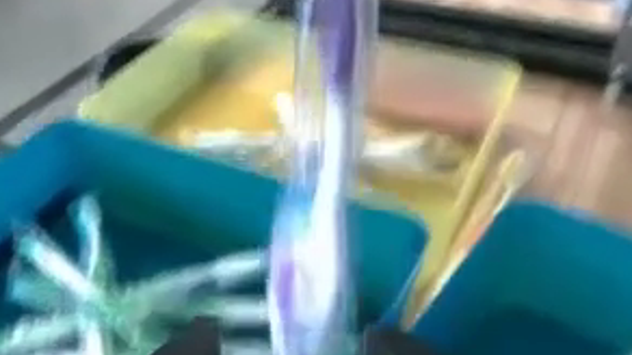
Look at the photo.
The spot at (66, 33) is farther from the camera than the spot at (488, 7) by 200.0 centimeters.
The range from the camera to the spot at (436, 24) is 69.5 centimeters.
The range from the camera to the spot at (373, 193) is 48.9 centimeters.
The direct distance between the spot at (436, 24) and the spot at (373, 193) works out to 26.7 centimeters.
